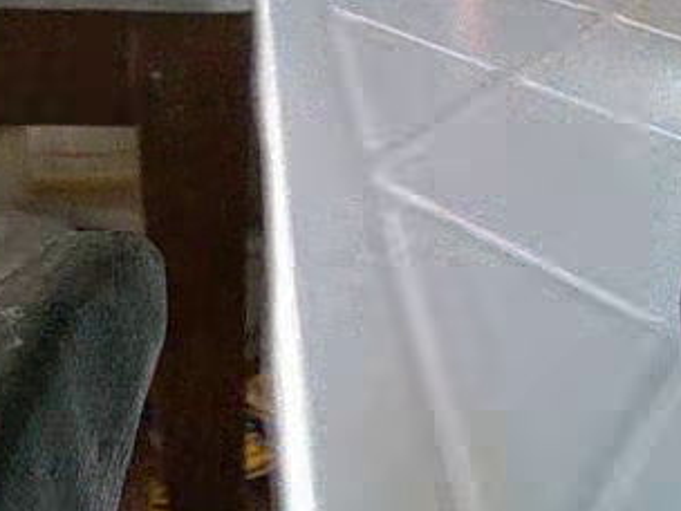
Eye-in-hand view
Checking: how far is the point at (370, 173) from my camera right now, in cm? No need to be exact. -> Approximately 28 cm.
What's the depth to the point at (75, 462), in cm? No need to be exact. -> Approximately 8 cm.
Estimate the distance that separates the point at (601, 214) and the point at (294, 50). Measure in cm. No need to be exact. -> Approximately 16 cm.
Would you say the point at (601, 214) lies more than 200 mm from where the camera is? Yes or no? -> Yes.
